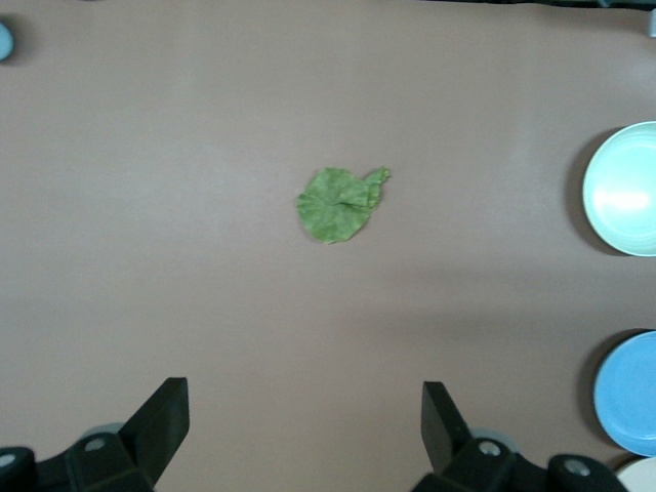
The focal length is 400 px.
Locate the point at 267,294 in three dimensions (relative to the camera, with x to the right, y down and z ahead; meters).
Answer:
(-0.099, 0.068, 0.612)

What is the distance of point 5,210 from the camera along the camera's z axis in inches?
23.82

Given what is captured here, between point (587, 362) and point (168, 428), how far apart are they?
677 mm

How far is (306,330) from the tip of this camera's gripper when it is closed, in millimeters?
456

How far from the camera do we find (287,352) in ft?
2.02

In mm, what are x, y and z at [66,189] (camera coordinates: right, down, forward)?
(-406, -94, 603)

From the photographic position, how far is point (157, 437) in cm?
12.5

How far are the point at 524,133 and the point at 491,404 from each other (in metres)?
0.42

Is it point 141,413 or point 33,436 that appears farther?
point 33,436

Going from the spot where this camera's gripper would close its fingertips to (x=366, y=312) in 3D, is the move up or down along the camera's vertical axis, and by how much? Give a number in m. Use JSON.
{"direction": "down", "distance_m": 0.033}

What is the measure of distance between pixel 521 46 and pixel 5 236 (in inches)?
33.01

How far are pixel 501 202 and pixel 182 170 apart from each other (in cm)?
48.9

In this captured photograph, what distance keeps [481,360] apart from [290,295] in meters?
0.31

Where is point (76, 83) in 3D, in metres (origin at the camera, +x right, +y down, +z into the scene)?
(-0.385, -0.252, 0.595)

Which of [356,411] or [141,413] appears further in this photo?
[356,411]

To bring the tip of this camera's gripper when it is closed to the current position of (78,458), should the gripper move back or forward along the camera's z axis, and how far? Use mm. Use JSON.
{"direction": "back", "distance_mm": 61}

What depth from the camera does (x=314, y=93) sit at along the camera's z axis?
1.957ft

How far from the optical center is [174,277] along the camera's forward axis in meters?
0.61

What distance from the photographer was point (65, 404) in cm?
62.0

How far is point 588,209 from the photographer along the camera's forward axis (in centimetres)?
59.1

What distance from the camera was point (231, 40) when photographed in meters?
0.59

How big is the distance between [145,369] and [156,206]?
0.836 feet

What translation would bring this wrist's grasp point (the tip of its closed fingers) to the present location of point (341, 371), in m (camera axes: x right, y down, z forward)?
(0.027, 0.126, 0.454)

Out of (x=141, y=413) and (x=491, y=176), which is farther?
(x=491, y=176)

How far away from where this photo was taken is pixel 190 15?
1.937 feet
